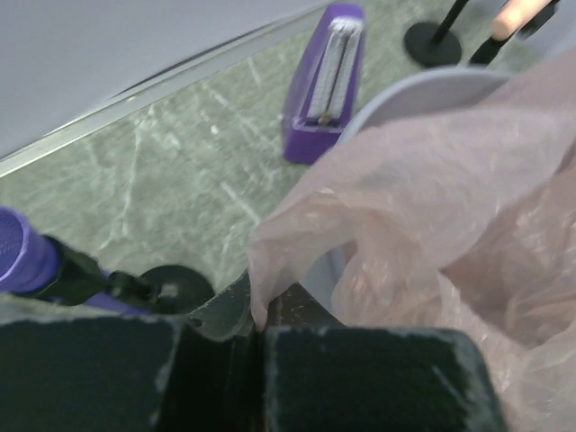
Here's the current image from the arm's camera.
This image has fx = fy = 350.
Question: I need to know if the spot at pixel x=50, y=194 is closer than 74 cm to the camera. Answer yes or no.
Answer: yes

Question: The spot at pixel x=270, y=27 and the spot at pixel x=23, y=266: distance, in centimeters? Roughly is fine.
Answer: That's roughly 57 cm.

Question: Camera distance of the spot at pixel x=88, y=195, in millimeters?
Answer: About 463 mm.

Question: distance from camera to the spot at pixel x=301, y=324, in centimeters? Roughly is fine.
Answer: 8 cm from the camera.

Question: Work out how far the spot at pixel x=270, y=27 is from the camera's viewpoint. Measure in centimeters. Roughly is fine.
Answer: I'd say 61 cm.

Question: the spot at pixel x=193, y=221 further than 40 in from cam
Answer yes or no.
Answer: no

